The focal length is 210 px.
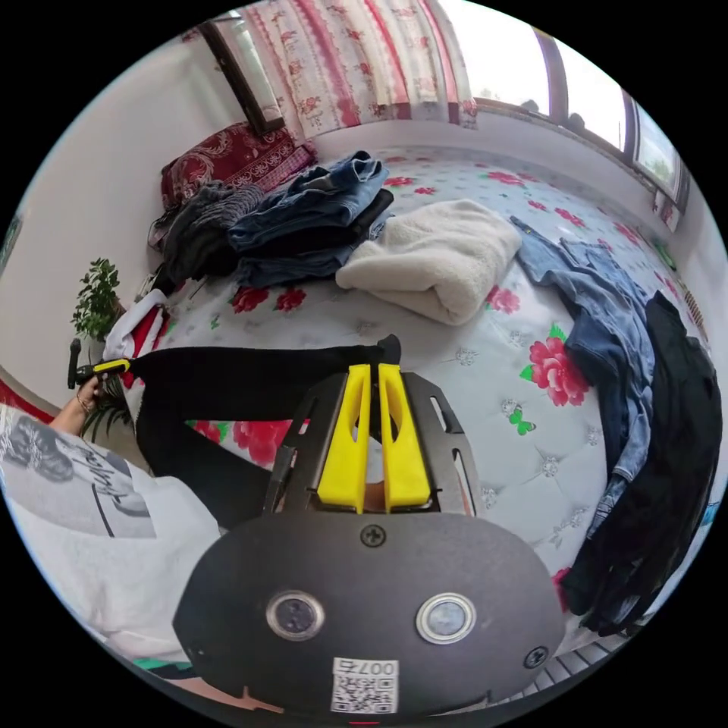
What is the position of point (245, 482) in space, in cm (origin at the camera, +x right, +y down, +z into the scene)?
(-23.4, 21.6, 33.9)

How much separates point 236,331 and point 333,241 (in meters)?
0.355

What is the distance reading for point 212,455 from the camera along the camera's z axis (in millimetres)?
371

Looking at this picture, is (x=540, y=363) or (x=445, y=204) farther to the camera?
(x=445, y=204)

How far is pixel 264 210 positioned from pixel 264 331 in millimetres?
289

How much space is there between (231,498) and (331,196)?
0.620 metres

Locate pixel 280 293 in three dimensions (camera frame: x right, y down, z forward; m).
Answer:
(-0.241, -0.218, 0.546)

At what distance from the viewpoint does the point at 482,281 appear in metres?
0.320

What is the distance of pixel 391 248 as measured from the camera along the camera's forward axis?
404 millimetres

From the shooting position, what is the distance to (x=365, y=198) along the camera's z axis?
35.7cm

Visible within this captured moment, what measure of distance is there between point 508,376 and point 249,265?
68.4 cm

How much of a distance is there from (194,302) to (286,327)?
1.835 feet

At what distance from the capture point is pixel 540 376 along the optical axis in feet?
1.058

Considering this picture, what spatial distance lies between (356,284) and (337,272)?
0.161ft

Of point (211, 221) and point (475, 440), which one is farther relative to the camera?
point (211, 221)

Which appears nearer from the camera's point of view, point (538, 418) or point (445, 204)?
point (538, 418)

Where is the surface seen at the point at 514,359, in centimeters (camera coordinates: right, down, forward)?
(28.2, -2.1, 34.6)

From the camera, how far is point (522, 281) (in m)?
0.411

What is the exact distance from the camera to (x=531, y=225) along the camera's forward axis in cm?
48.6

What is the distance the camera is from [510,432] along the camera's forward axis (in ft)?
0.980

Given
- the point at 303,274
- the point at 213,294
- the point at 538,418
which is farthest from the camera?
the point at 213,294

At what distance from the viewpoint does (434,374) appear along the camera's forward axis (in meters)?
0.367

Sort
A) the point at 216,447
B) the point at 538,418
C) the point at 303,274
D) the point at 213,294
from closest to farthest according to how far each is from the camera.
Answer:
the point at 538,418 < the point at 216,447 < the point at 303,274 < the point at 213,294
